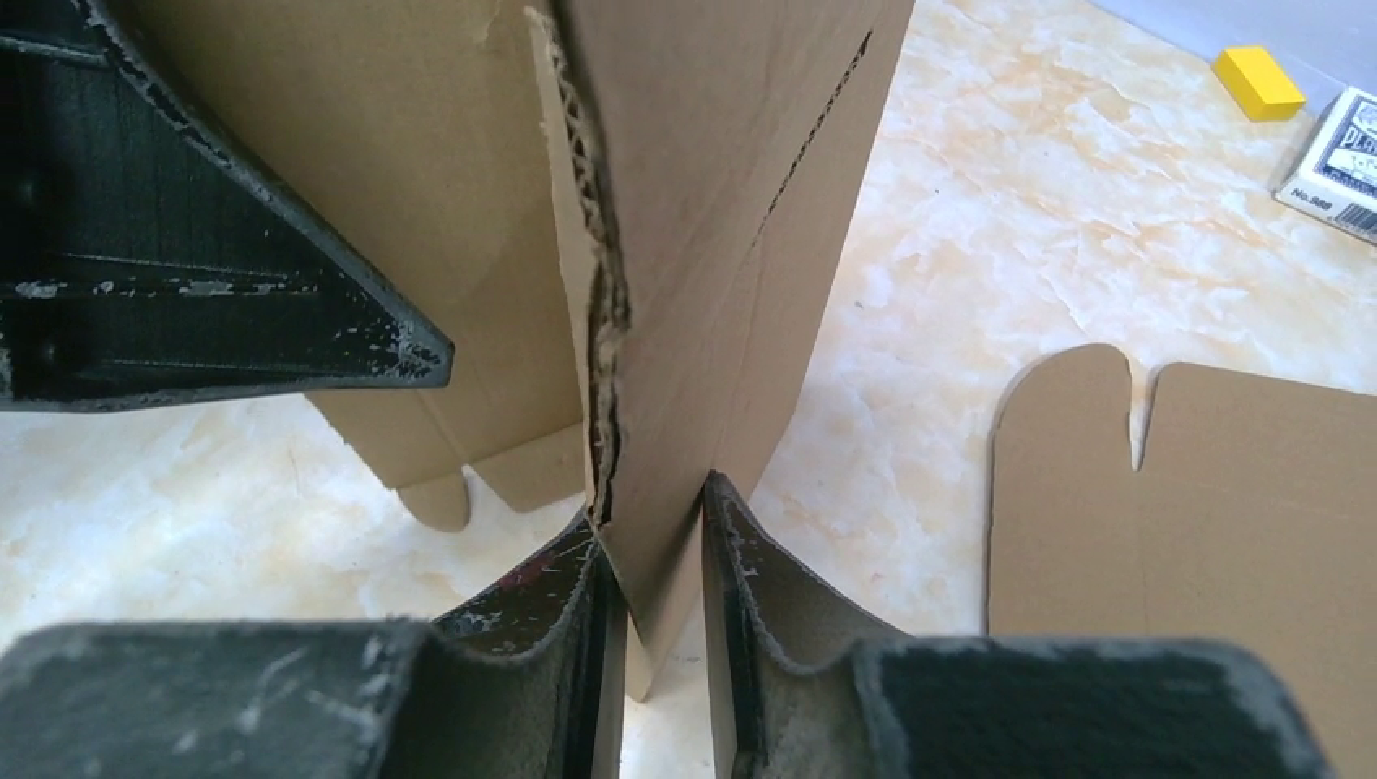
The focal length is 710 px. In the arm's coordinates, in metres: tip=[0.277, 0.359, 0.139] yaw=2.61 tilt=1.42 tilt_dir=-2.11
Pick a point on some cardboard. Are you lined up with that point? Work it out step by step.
Cardboard: at (1212, 544)
Spot straight below the gripper: (670, 491)
Error right in the image ≈ 0.214 m
Error up in the image ≈ 0.032 m (measured parallel to the ground, though from here the point appears below the landing spot)
Image right, in the arm's axes = (cos(yaw), sin(yaw)) = (cos(2.61), sin(2.61)) = (-0.862, 0.507)
Image up, in the arm's axes = (-sin(yaw), cos(yaw)) = (-0.507, -0.862)
Move = error right × image right + error up × image up = 0.214 × (-0.862, 0.507) + 0.032 × (-0.507, -0.862) = (-0.201, 0.081) m
Goal = tip + move = (0.277, 0.359) + (-0.201, 0.081) = (0.076, 0.440) m
Distance to move = √((-0.201)² + 0.081²) = 0.217 m
Lined up (within 0.02 m)? 0.217 ≥ 0.02, so no
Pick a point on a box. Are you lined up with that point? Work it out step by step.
Box: at (1327, 187)
Spot straight below the gripper: (670, 491)
Error right in the image ≈ 0.332 m
Error up in the image ≈ 0.213 m
Image right, in the arm's axes = (cos(yaw), sin(yaw)) = (cos(2.61), sin(2.61)) = (-0.862, 0.507)
Image up, in the arm's axes = (-sin(yaw), cos(yaw)) = (-0.507, -0.862)
Move = error right × image right + error up × image up = 0.332 × (-0.862, 0.507) + 0.213 × (-0.507, -0.862) = (-0.394, -0.015) m
Goal = tip + move = (0.277, 0.359) + (-0.394, -0.015) = (-0.117, 0.344) m
Distance to move = √((-0.394)² + (-0.015)²) = 0.394 m
Lined up (within 0.02 m)? 0.394 ≥ 0.02, so no
